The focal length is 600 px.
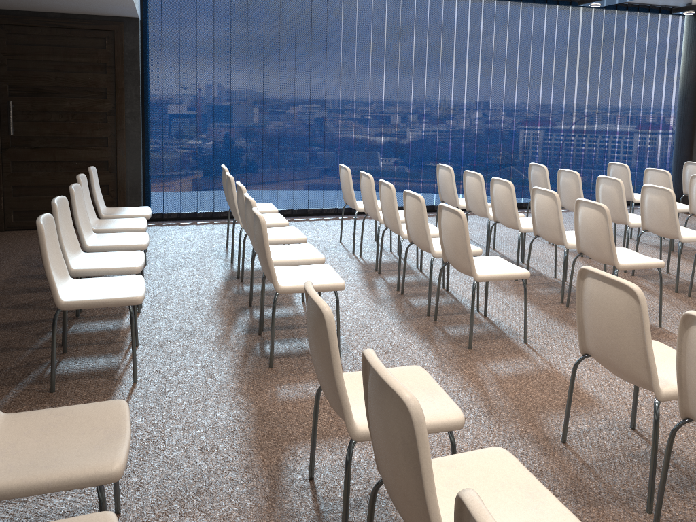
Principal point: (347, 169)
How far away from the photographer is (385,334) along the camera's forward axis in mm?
4042

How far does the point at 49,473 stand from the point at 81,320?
2.63 meters

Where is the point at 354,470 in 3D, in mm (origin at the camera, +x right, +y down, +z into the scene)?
(28, 1290, 2547)

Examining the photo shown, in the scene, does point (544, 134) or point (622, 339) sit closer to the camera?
point (622, 339)

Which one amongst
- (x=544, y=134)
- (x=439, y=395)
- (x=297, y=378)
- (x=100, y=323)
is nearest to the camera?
(x=439, y=395)

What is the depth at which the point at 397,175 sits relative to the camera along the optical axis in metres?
8.26

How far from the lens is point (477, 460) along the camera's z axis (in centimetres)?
185

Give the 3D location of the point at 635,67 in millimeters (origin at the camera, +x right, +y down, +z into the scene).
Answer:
(4437, -1566, 9203)

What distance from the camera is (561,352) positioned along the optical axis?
3.82 metres

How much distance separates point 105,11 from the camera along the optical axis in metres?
6.47

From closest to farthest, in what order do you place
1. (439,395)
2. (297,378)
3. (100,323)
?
(439,395)
(297,378)
(100,323)

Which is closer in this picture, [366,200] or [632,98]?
[366,200]

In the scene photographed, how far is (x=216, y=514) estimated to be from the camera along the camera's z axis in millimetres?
2261

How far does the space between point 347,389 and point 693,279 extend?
456cm

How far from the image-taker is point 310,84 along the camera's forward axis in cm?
776

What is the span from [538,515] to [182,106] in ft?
21.2

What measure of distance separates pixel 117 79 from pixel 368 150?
3.28m

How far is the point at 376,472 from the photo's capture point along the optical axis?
2542 mm

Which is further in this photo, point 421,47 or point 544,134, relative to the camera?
point 544,134

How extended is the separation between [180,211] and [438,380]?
4.87m

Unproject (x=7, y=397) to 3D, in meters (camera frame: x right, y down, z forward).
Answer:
(-1.77, 1.18, 3.09)

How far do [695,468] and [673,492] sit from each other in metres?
0.25

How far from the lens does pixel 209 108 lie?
7.44 meters
